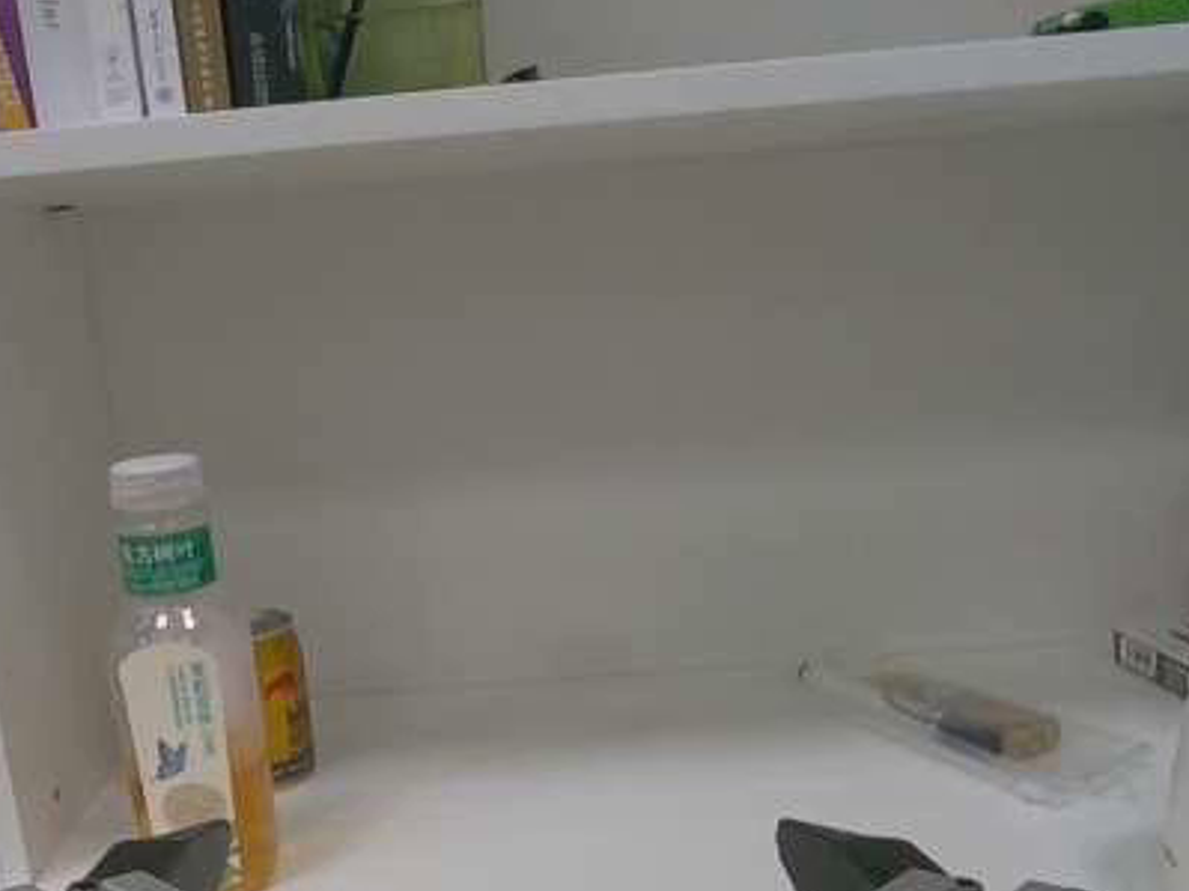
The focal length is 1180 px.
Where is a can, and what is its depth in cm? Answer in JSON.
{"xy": [278, 648], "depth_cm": 63.8}
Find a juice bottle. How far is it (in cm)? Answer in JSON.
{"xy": [180, 663], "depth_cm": 50.8}
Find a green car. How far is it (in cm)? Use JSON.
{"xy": [1166, 4], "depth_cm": 49.5}
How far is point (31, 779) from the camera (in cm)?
57.7
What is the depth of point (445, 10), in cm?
56.8
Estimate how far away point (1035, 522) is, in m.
0.755
